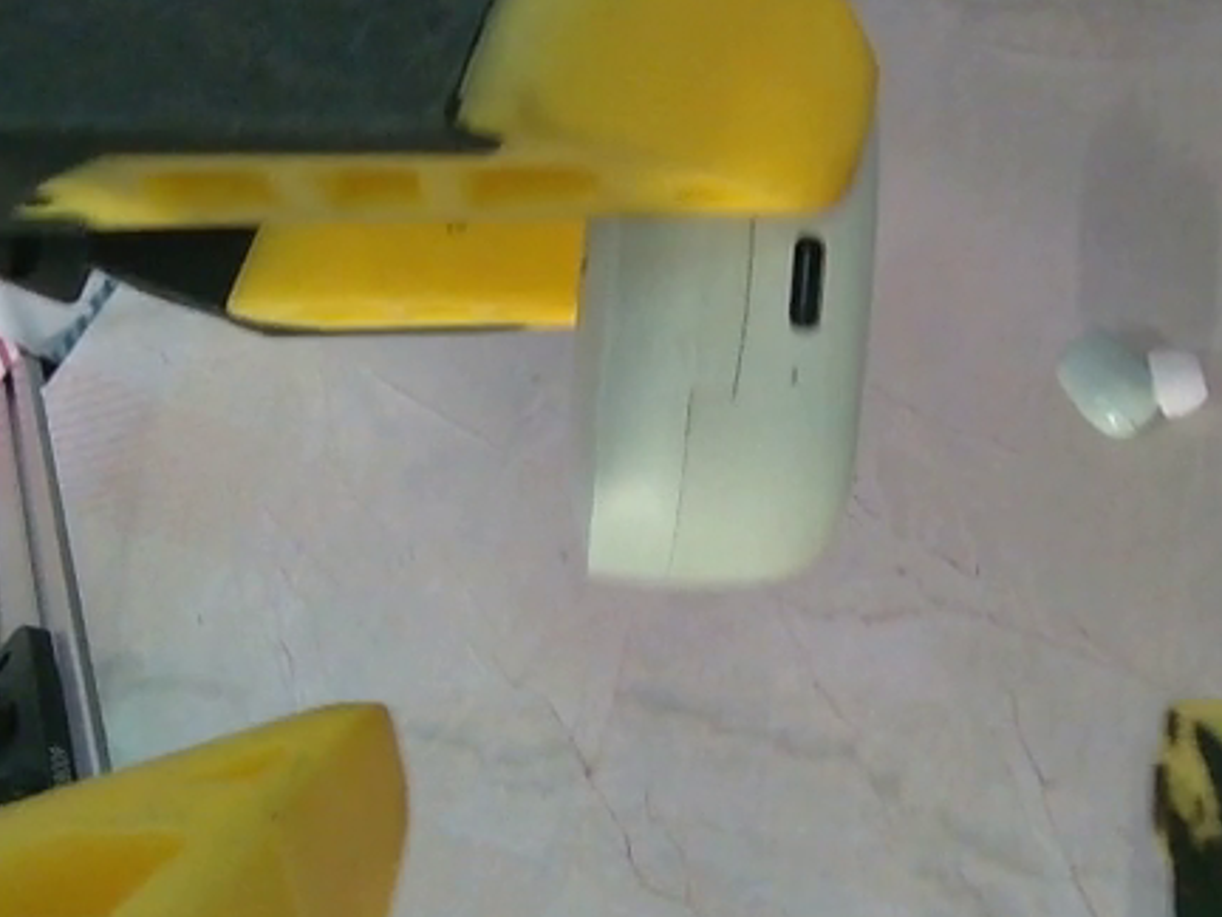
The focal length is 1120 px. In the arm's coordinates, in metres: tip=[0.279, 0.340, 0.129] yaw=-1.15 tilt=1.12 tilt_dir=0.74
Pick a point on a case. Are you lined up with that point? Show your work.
Case: pixel (722, 400)
Where the gripper would land, going straight down: (1179, 890)
Offset right in the image ≈ 0.003 m
Offset up in the image ≈ 0.028 m
Image right, in the arm's axes = (cos(yaw), sin(yaw)) = (cos(-1.15), sin(-1.15)) = (0.408, -0.913)
Image up, in the arm's axes = (-sin(yaw), cos(yaw)) = (0.913, 0.408)
Move = offset right × image right + offset up × image up = 0.003 × (0.408, -0.913) + 0.028 × (0.913, 0.408) = (0.027, 0.009) m
Goal = tip + move = (0.279, 0.340) + (0.027, 0.009) = (0.306, 0.349) m
Length of the move = √(0.027² + 0.009²) = 0.028 m
Lined up (within 0.02 m)? 0.028 ≥ 0.02, so no
